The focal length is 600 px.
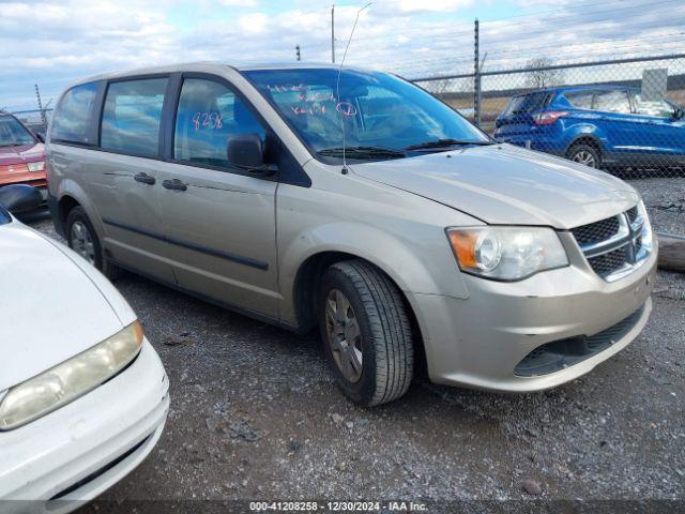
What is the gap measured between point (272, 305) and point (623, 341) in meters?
1.76

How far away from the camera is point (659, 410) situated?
2.82m

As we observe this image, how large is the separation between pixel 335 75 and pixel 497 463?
2367mm

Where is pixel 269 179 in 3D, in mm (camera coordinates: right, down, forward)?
(-378, -401, 3082)

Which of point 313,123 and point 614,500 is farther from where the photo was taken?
point 313,123

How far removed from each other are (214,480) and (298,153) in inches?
61.5

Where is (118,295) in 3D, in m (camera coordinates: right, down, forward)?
(-0.87, 0.15, 2.32)

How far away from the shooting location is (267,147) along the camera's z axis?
3.08m

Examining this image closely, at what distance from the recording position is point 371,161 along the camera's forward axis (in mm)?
3006

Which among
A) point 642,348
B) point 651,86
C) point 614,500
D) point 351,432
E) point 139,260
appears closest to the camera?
point 614,500

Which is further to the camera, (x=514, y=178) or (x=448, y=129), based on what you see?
(x=448, y=129)

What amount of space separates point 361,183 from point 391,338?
2.37 ft

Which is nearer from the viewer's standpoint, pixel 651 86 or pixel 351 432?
pixel 351 432

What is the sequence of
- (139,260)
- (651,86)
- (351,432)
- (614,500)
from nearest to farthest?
1. (614,500)
2. (351,432)
3. (139,260)
4. (651,86)

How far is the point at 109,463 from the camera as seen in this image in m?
1.93

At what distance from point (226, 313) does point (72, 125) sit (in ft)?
6.86

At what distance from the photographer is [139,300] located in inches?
185

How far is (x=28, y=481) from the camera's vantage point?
168cm

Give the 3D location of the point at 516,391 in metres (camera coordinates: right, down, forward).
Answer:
(0.72, 0.55, 2.46)

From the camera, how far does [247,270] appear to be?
329 cm

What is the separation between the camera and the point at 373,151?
122 inches

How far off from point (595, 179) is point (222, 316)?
8.47ft

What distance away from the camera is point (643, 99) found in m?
9.52
